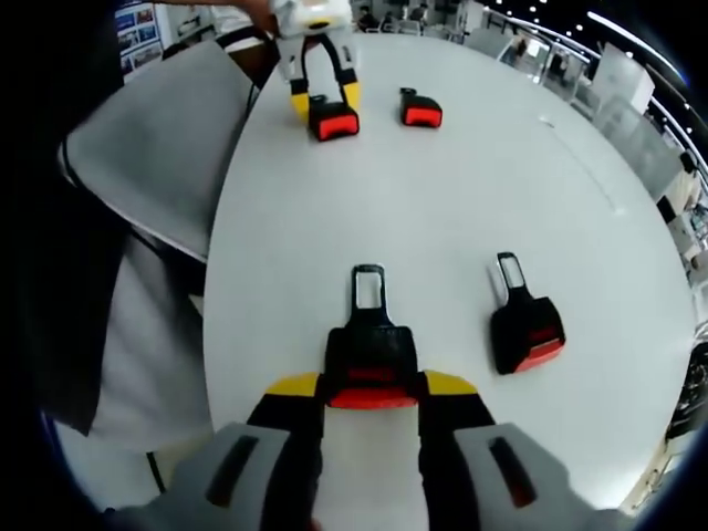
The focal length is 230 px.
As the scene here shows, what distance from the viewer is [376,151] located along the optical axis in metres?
0.228

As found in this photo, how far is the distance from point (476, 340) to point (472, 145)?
237 mm

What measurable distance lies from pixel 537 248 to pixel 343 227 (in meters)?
0.179

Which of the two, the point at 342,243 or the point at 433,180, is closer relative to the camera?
the point at 342,243

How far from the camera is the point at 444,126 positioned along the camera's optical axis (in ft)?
0.850

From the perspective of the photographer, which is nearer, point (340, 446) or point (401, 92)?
point (340, 446)

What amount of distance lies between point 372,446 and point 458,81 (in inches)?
25.85

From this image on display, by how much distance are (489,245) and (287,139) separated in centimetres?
25.3

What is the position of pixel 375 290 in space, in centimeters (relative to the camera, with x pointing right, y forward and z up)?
(0.9, 15.9, -1.4)

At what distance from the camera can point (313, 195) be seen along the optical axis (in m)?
0.199

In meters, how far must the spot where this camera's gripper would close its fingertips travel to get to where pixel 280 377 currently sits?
0.057

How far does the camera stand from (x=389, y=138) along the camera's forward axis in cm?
24.0

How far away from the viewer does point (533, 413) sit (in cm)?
11.2

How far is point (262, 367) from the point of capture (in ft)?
0.444

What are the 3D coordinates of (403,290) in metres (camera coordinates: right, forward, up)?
(0.028, 0.158, -0.014)

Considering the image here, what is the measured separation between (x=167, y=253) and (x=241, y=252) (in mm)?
82

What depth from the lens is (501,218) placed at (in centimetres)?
18.7

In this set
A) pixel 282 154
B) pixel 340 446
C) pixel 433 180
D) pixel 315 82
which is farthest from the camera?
pixel 315 82

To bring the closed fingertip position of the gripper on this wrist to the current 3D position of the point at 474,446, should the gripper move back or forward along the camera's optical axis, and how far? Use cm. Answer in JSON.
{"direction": "back", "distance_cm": 7.8}

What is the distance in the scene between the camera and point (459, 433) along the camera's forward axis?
0.055 m

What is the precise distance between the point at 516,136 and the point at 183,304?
0.502m

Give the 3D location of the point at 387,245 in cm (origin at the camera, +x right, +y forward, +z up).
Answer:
(2.0, 17.5, 1.9)

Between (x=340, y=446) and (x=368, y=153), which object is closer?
(x=340, y=446)

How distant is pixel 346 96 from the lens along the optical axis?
9.04 inches

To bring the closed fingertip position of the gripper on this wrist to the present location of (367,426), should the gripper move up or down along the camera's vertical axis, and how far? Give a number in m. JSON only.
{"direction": "down", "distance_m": 0.033}

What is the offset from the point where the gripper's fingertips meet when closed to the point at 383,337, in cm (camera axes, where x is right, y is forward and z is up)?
(0.8, 0.1, 2.4)

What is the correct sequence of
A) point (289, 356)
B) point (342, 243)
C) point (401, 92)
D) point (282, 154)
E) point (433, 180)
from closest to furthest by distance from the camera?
point (289, 356)
point (342, 243)
point (433, 180)
point (282, 154)
point (401, 92)
